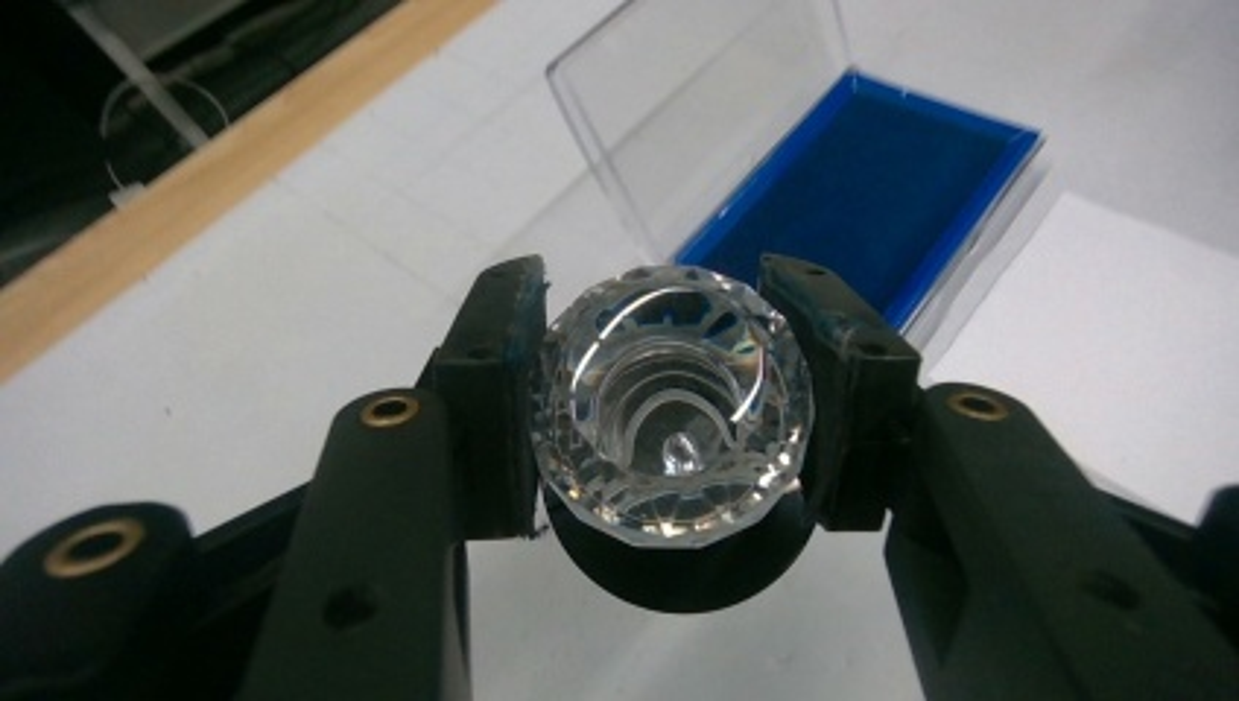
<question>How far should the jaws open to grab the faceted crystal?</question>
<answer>Approximately 3.9 cm.</answer>
